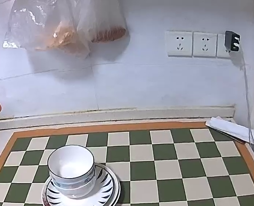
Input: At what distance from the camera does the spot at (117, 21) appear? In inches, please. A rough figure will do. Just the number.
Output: 28
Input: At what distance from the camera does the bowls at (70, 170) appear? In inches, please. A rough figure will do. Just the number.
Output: 22
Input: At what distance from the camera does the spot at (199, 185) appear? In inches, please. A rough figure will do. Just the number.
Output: 24
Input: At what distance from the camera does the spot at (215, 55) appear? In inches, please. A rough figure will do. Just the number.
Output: 31
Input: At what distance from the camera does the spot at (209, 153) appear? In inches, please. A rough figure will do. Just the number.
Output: 28
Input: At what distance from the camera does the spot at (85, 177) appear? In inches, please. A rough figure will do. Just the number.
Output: 20
